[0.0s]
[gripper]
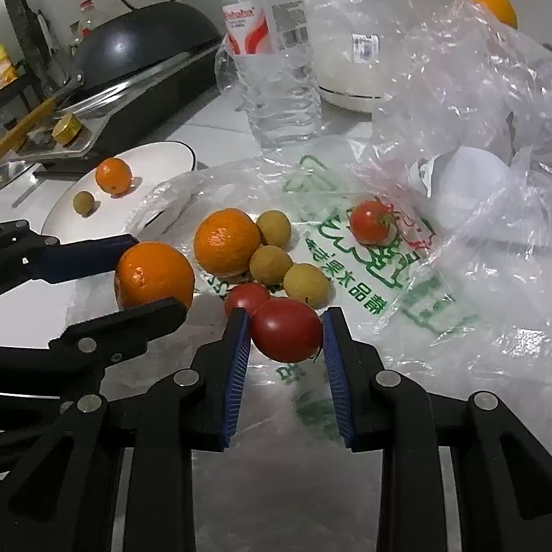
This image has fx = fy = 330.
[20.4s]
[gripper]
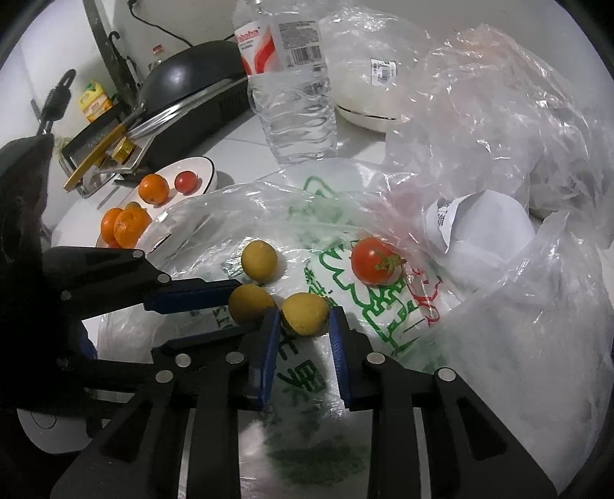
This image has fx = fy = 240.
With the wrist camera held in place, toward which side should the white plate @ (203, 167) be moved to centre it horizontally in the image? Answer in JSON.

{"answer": "right"}

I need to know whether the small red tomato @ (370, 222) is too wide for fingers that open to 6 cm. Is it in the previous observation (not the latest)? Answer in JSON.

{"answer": false}

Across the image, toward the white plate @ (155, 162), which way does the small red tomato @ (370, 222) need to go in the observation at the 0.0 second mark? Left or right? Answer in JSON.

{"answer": "left"}

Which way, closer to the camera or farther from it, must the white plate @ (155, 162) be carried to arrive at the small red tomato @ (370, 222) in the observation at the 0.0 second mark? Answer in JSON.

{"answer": "closer"}

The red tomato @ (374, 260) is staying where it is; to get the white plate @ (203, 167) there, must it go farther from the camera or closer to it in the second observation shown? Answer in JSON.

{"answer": "closer"}

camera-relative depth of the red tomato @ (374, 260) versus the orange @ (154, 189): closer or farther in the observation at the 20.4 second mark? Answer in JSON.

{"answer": "closer"}

